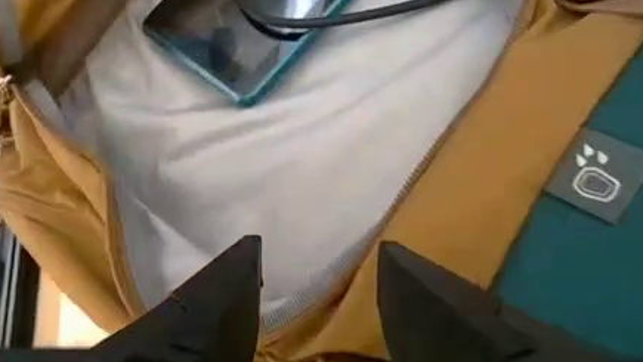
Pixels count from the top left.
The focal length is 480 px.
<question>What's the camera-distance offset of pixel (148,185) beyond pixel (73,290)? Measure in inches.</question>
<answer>1.6 inches.</answer>
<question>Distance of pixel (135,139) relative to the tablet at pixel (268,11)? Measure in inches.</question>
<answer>4.3 inches.</answer>
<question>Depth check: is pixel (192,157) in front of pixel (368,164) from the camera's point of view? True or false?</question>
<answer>False.</answer>
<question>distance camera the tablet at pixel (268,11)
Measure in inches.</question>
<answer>10.5 inches.</answer>
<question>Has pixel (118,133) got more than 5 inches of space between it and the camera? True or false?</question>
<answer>True.</answer>
